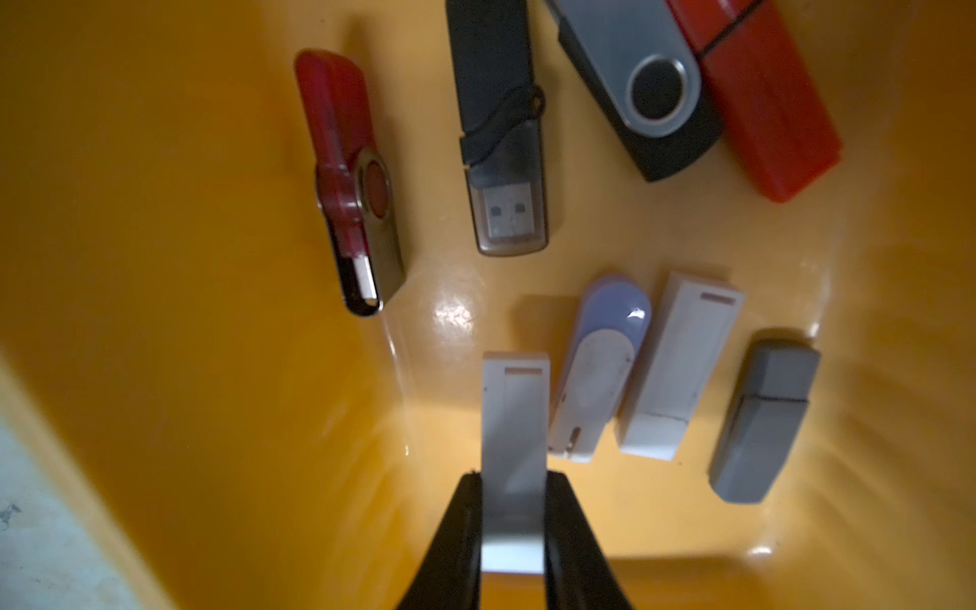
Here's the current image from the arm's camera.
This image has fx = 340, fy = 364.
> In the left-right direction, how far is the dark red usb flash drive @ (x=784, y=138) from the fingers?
My estimate is 2.5 in right.
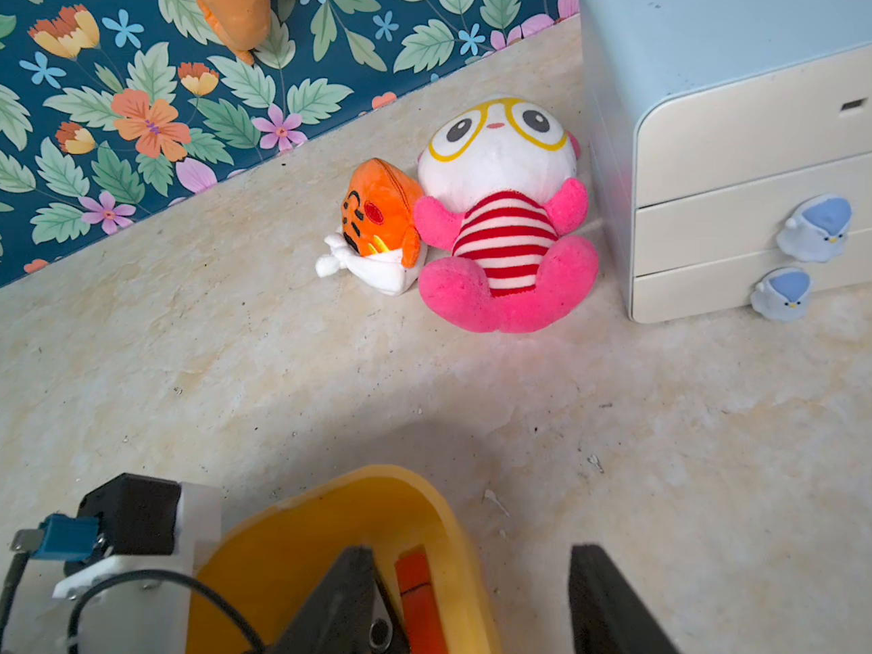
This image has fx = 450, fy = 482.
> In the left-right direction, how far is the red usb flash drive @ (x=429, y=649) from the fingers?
My estimate is 0.5 in left.
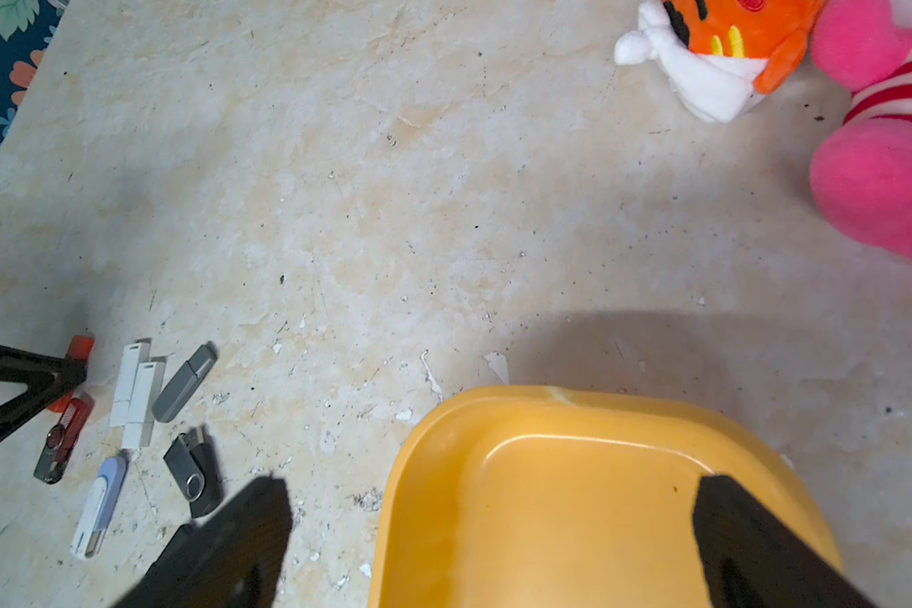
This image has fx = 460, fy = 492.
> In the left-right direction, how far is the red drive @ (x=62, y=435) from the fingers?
My estimate is 12.3 in left.
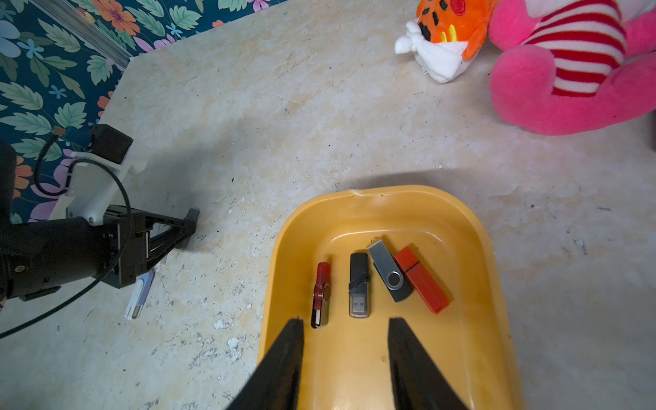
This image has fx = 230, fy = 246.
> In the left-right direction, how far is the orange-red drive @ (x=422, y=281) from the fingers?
My estimate is 2.9 in right.
